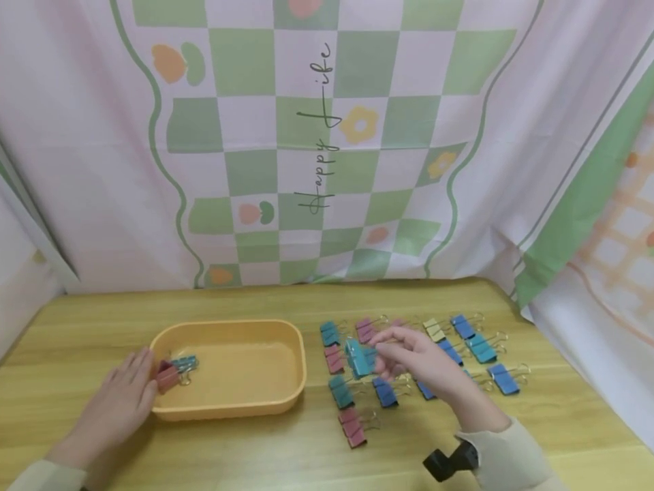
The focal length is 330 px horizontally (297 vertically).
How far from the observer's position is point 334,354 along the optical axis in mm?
581

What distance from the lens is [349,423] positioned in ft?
1.586

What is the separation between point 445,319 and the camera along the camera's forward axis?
2.188 ft

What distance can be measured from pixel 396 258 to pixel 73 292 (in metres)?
0.695

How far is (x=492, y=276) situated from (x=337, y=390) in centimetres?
49.9

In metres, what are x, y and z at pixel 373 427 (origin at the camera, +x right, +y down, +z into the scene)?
(0.069, 0.299, 0.487)

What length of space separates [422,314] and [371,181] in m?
0.320

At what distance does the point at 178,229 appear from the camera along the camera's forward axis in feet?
1.951

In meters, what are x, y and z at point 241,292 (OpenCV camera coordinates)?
(-0.193, 0.117, 0.720)

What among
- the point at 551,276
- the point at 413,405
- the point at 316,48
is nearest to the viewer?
the point at 316,48

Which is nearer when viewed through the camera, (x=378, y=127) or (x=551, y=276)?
(x=378, y=127)

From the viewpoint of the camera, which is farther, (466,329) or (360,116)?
(466,329)

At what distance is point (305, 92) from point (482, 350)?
1.871 feet

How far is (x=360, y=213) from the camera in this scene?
615 millimetres

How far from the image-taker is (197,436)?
0.452m

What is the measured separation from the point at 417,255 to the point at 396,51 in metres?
0.417

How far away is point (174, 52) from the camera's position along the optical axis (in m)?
0.401

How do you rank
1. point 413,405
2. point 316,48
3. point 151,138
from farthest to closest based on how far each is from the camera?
point 413,405
point 151,138
point 316,48

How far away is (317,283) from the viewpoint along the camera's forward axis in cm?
76.0

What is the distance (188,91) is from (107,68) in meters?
0.101

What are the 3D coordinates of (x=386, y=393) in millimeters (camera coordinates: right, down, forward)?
(93, 260, 522)

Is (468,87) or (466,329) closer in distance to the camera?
(468,87)

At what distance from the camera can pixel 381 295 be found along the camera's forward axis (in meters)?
0.732
